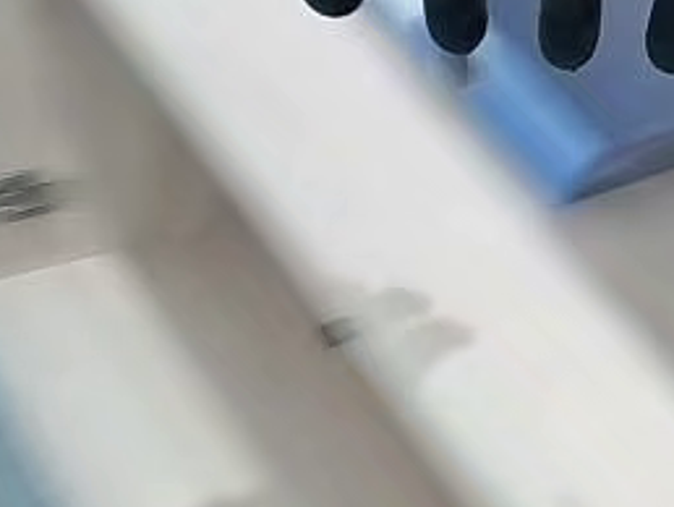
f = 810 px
The camera depth at the spot at pixel (581, 267) is 293 millimetres.
Of the spot at pixel (463, 228) and the spot at pixel (142, 283), the one sitting further away is the spot at pixel (142, 283).
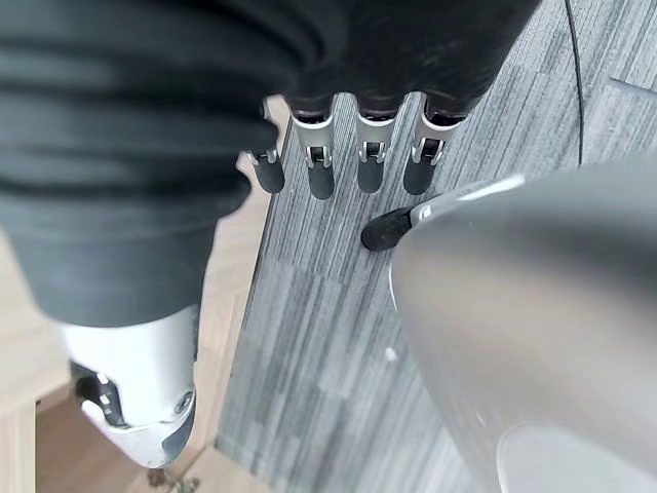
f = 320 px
The camera depth at the spot at pixel (105, 401) is 73 millimetres.
Of the spot at pixel (479, 163) and the spot at pixel (598, 422), the one sitting further away is the spot at pixel (479, 163).
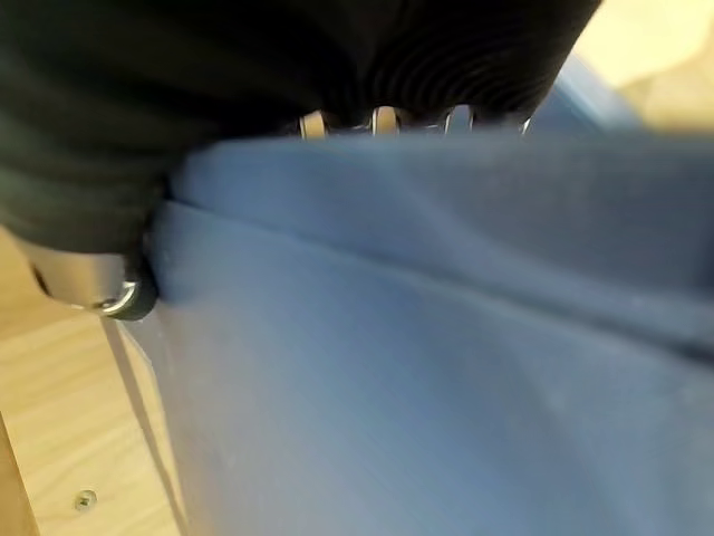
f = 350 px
The camera depth at the spot at pixel (179, 146) is 71 millimetres.
Of the spot at pixel (78, 298) and the spot at pixel (405, 269), the one sitting further away is the spot at pixel (78, 298).
